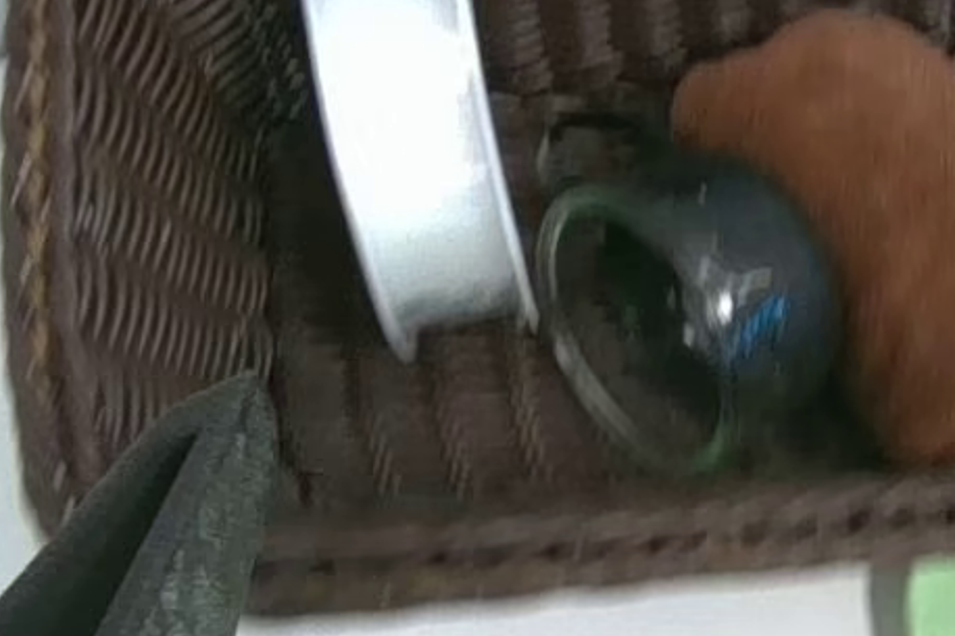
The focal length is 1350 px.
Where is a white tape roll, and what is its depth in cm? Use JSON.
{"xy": [390, 34], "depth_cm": 31.1}
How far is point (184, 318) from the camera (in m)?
0.339
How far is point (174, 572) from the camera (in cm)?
9.5
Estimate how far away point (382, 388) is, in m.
0.388
